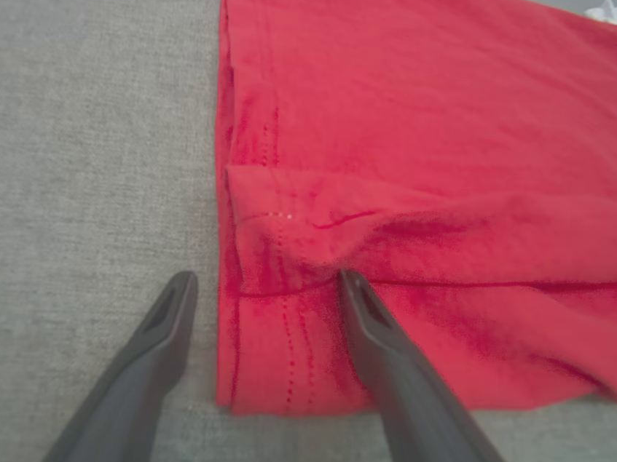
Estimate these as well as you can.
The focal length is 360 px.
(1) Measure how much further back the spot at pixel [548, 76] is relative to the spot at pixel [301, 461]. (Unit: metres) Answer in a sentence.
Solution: The spot at pixel [548, 76] sits deeper in the scene than the spot at pixel [301, 461], by 0.108 metres.
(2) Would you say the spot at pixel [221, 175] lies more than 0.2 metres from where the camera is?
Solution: no
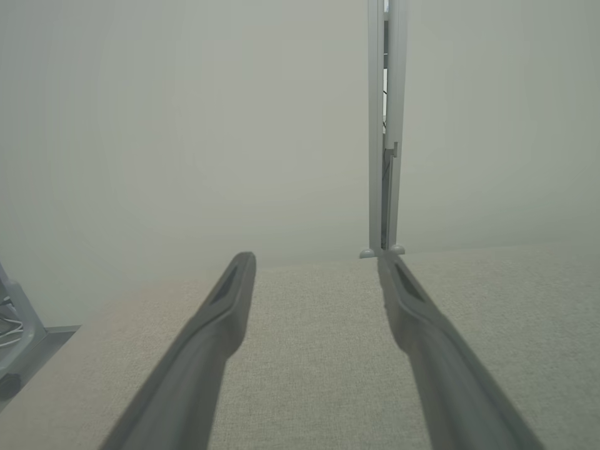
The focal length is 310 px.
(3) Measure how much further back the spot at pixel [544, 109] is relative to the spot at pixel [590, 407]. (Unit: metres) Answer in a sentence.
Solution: The spot at pixel [544, 109] sits deeper in the scene than the spot at pixel [590, 407], by 0.431 metres.
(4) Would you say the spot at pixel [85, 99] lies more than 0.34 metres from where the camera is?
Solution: yes
